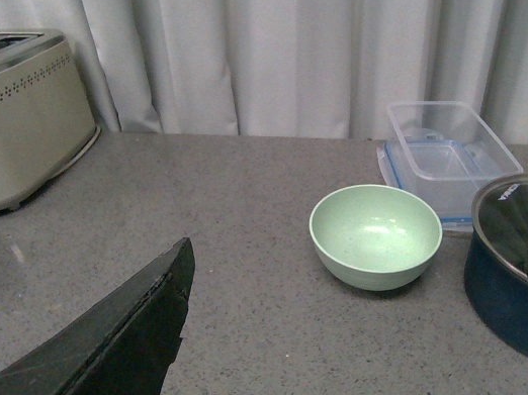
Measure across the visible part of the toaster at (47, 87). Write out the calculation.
Real size ≈ 23.0 cm
Edge pixels: (47, 29), (47, 180)
Size in pixels = 180 - 29 = 151 px
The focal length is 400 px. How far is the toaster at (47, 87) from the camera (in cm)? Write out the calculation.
Distance = focal length × real size / size in pixels = 400 × 23.0 / 151 = 60.9 cm
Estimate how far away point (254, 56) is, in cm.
63.4
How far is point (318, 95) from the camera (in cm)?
66.1
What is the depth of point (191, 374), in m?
0.338
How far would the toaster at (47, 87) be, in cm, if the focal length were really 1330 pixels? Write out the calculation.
Distance = focal length × real size / size in pixels = 1330 × 23.0 / 151 = 202.6 cm
